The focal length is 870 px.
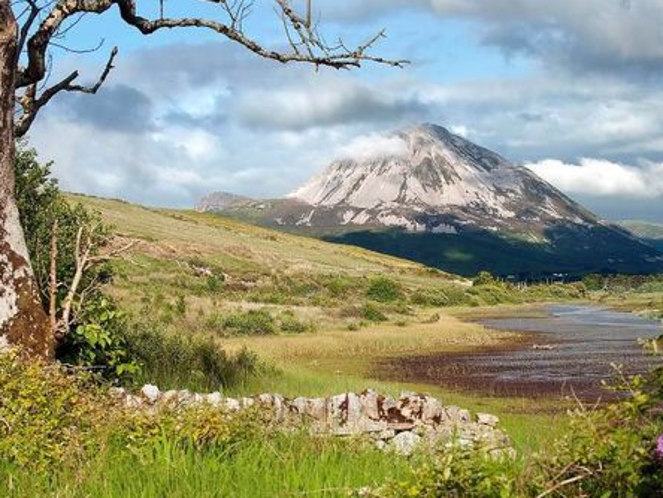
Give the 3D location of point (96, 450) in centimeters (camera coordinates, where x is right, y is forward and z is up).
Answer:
(-228, 851, -195)

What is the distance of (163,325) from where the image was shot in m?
35.6

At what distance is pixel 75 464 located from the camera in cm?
814

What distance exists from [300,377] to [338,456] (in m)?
14.4

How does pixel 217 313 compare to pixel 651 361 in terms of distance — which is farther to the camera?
pixel 217 313

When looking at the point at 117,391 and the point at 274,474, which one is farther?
the point at 117,391

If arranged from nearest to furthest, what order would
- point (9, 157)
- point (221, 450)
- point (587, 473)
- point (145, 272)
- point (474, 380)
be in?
1. point (587, 473)
2. point (221, 450)
3. point (9, 157)
4. point (474, 380)
5. point (145, 272)

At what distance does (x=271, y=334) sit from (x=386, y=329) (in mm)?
9343

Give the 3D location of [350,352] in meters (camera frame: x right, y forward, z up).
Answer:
(0.85, 39.32, -4.67)

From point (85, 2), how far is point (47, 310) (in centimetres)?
466

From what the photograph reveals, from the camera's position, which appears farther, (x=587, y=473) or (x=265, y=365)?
(x=265, y=365)

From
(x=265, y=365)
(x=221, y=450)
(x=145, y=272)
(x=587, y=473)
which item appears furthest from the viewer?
(x=145, y=272)

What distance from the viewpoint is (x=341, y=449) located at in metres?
8.90

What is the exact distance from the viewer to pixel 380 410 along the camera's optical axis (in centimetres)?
1448

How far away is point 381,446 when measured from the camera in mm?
10565

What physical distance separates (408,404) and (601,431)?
9.51 m

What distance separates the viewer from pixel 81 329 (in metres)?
12.9

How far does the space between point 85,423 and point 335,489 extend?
4.48 m

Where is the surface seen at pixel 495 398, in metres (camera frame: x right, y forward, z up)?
(4.66, 24.56, -4.26)

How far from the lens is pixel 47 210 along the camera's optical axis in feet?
70.3

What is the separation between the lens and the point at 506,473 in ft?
19.7

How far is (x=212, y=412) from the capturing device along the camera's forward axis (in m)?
8.68

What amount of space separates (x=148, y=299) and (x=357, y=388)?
32.8 m
